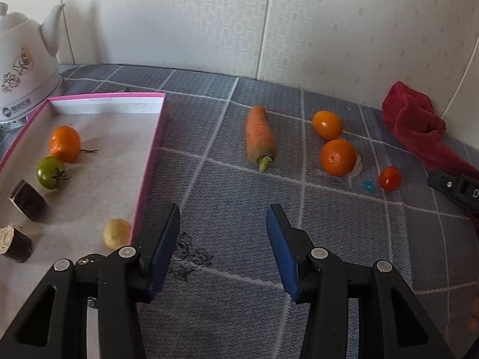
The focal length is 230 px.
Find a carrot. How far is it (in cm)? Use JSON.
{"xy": [261, 150], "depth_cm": 21.2}
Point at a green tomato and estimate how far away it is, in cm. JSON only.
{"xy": [52, 173], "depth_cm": 17.4}
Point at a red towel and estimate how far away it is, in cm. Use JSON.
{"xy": [408, 112], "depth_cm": 22.6}
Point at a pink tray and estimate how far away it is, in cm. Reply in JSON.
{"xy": [122, 125], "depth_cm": 25.8}
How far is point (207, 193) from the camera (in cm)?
20.4
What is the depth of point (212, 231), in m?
0.179
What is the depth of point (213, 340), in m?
0.117
